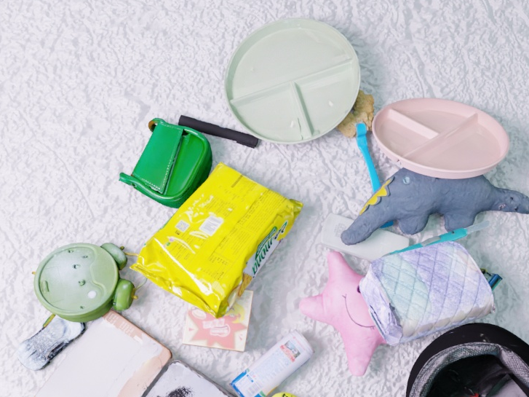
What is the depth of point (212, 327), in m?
0.990
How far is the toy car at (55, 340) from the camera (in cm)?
99.9
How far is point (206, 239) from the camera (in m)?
0.977
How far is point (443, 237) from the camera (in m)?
1.105
